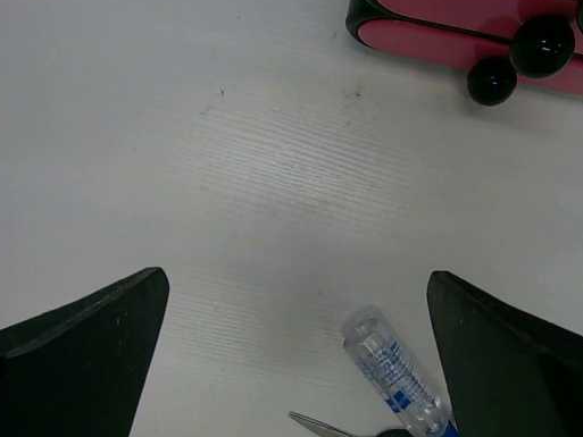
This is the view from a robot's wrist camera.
point (x=142, y=262) depth estimate	32.3 centimetres
camera range to the glue bottle at (x=396, y=377)	29.3 centimetres
spatial distance the glue bottle at (x=396, y=377) to point (x=548, y=195)	17.1 centimetres
depth to point (x=118, y=335)	11.5 centimetres
point (x=518, y=69) depth estimate	22.4 centimetres
point (x=114, y=361) distance from viewpoint	11.3 centimetres
